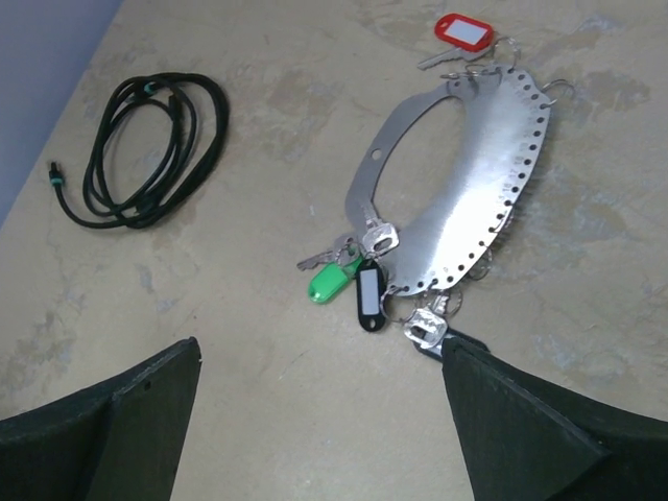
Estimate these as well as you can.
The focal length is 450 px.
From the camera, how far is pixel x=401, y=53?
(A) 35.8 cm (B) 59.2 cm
(A)
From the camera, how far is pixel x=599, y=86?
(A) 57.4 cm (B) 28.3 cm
(B)
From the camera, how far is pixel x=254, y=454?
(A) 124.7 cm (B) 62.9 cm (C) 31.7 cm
(C)
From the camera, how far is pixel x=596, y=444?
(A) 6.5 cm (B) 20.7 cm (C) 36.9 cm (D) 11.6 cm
(A)
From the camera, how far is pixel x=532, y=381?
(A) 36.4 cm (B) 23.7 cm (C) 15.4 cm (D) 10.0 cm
(D)
